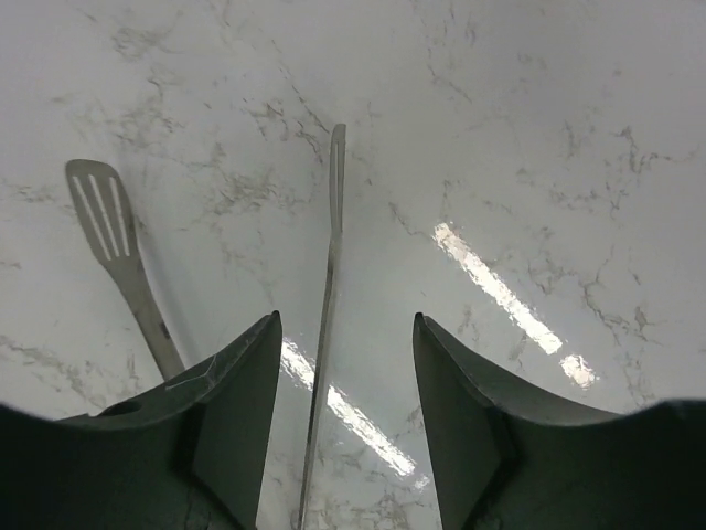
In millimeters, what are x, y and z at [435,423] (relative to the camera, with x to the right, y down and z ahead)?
(22, 41, 112)

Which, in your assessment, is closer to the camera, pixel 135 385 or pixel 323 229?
pixel 323 229

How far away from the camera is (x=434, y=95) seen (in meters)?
0.226

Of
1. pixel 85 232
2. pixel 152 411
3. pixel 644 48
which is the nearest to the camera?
pixel 152 411

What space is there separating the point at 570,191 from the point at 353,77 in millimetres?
130

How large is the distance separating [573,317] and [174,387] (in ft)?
0.708

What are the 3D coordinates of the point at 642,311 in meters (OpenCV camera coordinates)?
(0.158, 0.025, 0.231)

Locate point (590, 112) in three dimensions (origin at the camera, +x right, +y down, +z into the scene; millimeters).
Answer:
(124, -80, 220)

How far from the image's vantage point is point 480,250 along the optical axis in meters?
0.234

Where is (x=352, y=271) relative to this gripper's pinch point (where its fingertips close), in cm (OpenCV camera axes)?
(0.3, -1.8, 9.3)

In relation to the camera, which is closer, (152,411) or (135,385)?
(152,411)

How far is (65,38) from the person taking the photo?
0.240 meters

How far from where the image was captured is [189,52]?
9.25 inches

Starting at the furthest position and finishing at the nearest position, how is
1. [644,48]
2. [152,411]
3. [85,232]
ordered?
[85,232] → [644,48] → [152,411]

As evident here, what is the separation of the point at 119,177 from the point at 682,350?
32.9cm

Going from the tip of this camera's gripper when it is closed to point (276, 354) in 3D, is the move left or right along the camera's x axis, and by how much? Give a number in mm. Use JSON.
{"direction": "left", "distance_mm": 23}

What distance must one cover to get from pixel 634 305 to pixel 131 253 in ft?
0.935

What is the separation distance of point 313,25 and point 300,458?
0.247 meters

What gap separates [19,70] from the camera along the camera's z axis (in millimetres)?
245

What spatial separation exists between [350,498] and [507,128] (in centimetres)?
23.2

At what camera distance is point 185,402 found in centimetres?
7.7

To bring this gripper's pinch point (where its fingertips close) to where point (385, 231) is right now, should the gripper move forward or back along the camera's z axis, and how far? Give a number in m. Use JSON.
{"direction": "forward", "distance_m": 0.089}

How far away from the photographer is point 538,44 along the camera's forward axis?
21.9cm

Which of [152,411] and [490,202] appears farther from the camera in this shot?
[490,202]

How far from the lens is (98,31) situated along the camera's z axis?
0.238 metres

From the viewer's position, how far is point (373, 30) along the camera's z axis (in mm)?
225

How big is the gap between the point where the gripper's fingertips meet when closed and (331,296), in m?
0.096
